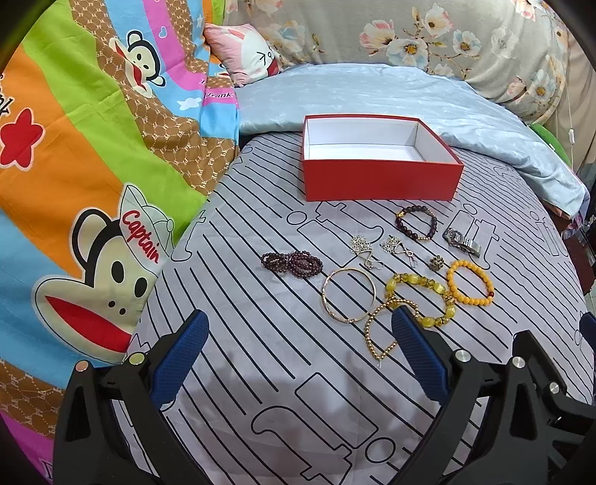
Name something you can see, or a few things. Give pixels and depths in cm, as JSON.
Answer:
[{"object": "red box", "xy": [380, 179], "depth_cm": 27.7}, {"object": "jewelry", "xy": [361, 246], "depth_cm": 25.7}]

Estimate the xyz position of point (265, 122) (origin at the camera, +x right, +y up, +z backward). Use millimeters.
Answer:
(-71, 262, -453)

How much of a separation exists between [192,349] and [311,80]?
36.68 inches

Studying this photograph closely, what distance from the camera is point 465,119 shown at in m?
0.45

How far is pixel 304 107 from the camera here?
48.7 centimetres

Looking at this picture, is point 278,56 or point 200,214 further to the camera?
point 278,56

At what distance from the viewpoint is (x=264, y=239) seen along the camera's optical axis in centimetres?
27.7

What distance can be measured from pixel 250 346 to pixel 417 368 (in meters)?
0.16

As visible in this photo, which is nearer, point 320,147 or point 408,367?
point 408,367

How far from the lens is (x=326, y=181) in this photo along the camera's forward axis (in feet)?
0.94

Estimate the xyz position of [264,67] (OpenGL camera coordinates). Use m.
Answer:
(-0.149, 0.775, -0.796)

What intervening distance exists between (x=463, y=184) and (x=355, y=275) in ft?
0.91

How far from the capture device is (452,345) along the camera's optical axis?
170mm

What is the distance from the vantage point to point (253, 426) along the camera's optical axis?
0.474ft

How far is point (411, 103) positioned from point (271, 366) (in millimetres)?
702

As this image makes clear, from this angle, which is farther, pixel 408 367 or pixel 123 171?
pixel 123 171

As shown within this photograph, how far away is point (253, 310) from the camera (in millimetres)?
220

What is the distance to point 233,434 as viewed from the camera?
13.9 centimetres
